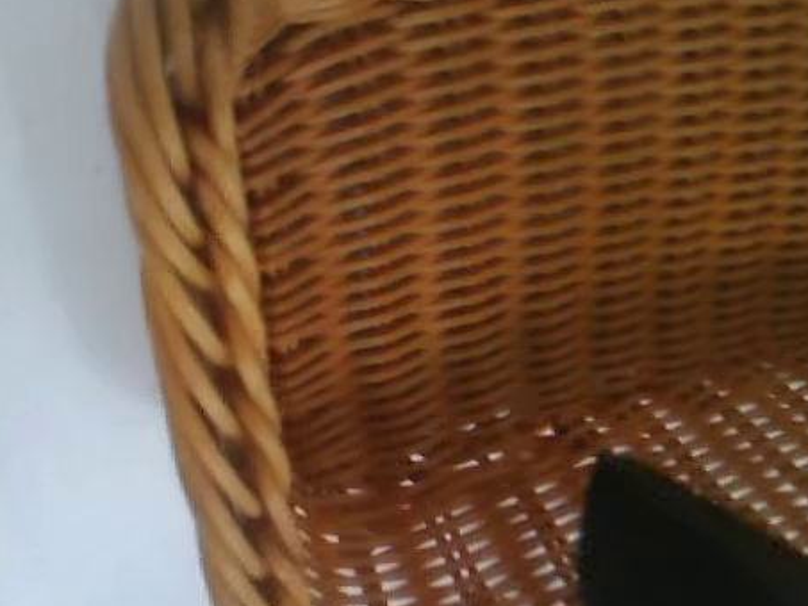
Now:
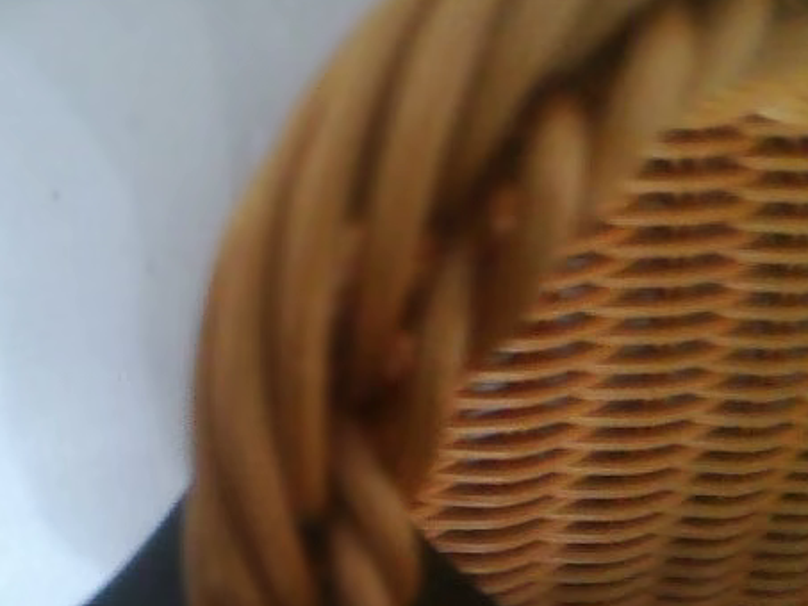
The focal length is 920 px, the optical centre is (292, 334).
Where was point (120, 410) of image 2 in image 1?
[84, 287]
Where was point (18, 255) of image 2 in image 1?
out of view
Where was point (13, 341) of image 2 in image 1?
out of view
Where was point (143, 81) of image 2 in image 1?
[74, 34]
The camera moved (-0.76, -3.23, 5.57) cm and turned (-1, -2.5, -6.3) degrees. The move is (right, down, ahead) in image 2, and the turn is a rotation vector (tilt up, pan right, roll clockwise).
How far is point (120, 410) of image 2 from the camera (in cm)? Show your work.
Same point in image 1: (84, 287)
Lens distortion: small
With the camera's turn undone = (84, 287) rotated by (1, 2.5, 6.3) degrees = (133, 251)
Parallax in y = 251 - 410 = -159 px
Pixels from centre = 251 - 334 = -83 px
Depth = (focal length * move down - pixels from centre * move ahead) / parallax = (920 * (-3.23) - (-83) * 5.57) / (-159) = (-2971.6 - (-462.31)) / (-159) = -2509.29 / (-159) = 15.8 cm
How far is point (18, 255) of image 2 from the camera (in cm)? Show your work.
Same point in image 1: out of view, so can't triangulate
Estimated depth: about 14.1 cm
